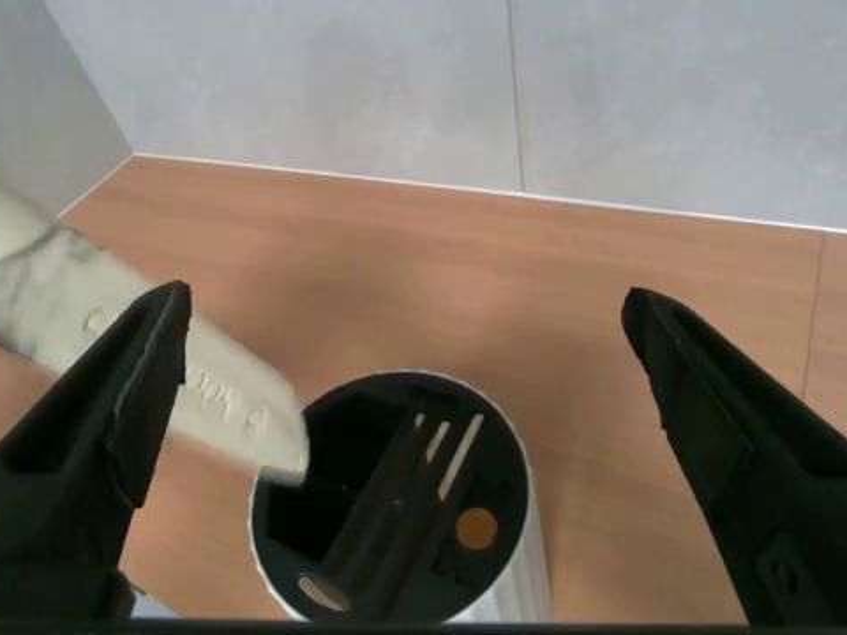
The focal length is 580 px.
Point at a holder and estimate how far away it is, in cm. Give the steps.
Location: (390, 512)
Endpoints: (253, 498), (528, 498)
Apparent size = 528 − 253 = 275 px
True size ≈ 14.2 cm
Distance = focal length × true size / apparent size = 580 × 14.2 / 275 = 29.9 cm
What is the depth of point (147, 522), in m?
0.56
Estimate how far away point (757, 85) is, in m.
0.54
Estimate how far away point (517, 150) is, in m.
0.72
